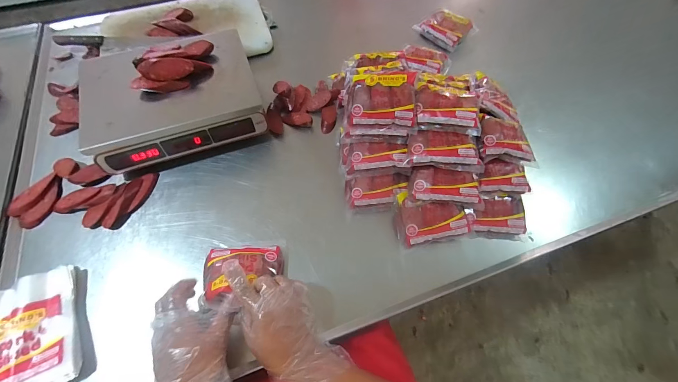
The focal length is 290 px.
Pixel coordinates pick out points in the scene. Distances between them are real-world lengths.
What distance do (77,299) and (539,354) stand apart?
1.54 metres

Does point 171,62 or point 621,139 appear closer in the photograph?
point 171,62

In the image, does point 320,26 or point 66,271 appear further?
point 320,26

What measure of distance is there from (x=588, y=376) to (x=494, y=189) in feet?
3.96

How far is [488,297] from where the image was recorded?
4.212 ft

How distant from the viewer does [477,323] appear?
125.1 centimetres

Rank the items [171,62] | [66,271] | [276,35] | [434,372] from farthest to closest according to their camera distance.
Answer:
[434,372]
[276,35]
[171,62]
[66,271]

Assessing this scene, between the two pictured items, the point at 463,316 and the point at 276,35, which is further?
the point at 463,316

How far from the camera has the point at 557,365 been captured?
47.61 inches

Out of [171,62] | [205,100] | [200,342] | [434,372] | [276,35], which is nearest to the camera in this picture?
[200,342]

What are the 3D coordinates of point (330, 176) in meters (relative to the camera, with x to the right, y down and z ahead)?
(-0.019, -0.033, 0.650)

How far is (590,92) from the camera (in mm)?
726

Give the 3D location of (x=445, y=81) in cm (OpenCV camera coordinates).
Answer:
(24.4, -25.1, 67.6)

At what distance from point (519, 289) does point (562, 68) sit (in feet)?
3.08

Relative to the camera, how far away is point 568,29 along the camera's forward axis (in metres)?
0.99

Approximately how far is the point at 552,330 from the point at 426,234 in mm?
1143

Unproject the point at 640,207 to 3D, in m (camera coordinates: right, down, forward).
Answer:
(0.620, 0.034, 0.607)

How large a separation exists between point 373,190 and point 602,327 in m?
1.41

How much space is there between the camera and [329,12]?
3.027ft

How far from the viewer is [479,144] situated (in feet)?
1.88

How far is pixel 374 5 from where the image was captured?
92.5 cm

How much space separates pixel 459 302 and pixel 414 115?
3.380 ft

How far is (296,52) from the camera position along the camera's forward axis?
85.7 cm
